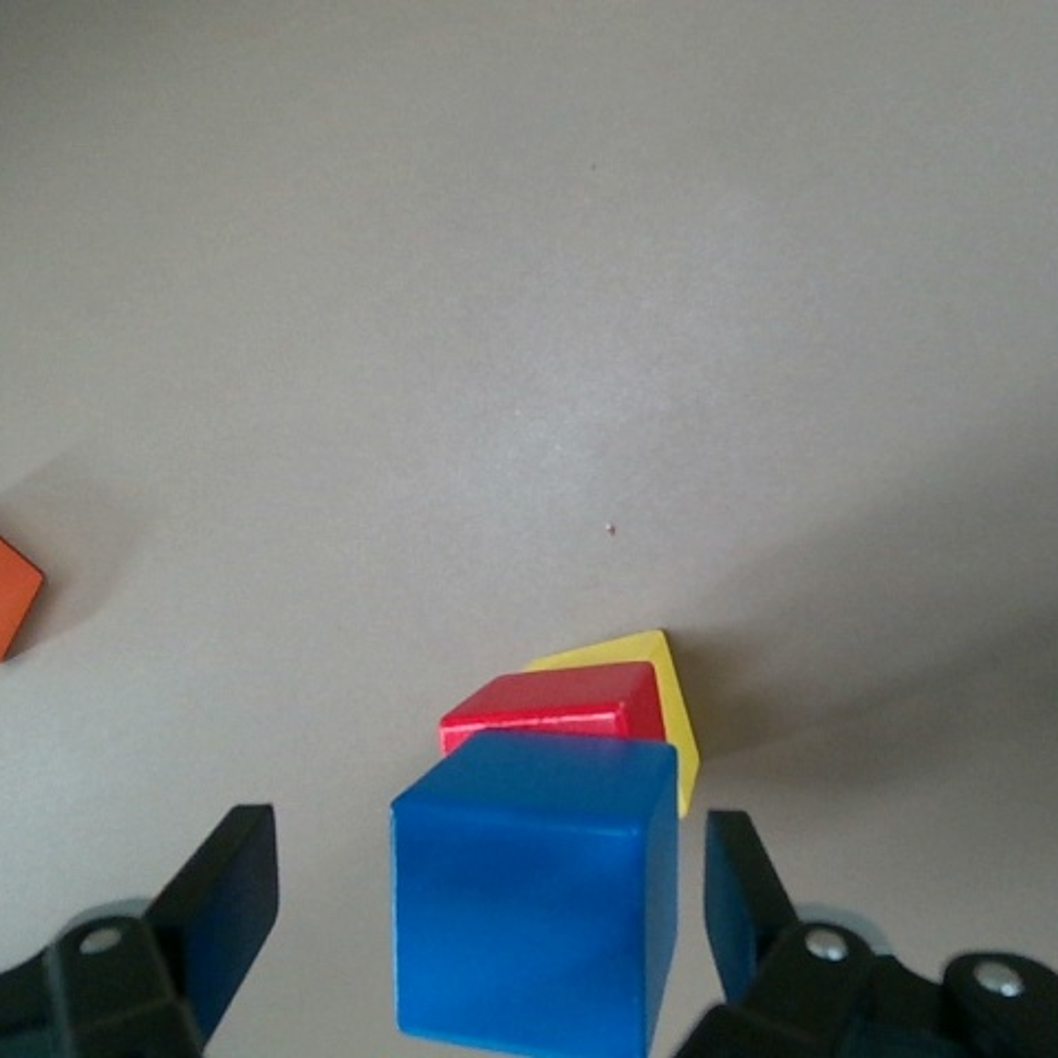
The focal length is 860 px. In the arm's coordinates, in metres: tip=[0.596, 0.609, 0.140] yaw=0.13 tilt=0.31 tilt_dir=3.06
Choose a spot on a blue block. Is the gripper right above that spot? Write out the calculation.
Blue block: at (536, 838)
Spot straight below the gripper: (498, 842)
Offset right in the image: about 0.011 m
Offset up in the image: about 0.006 m
Image right, in the arm's axes = (cos(yaw), sin(yaw)) = (cos(0.13), sin(0.13)) = (0.992, 0.130)
Image up, in the arm's axes = (-sin(yaw), cos(yaw)) = (-0.130, 0.992)
Move = offset right * image right + offset up * image up = 0.011 * (0.992, 0.130) + 0.006 * (-0.130, 0.992) = (0.010, 0.007) m
Target = tip + move = (0.596, 0.609) + (0.010, 0.007) = (0.606, 0.616) m
Distance to move = sqrt(0.010^2 + 0.007^2) = 0.012 m
Lined up (within 0.02 m)? 0.012 < 0.02, so yes
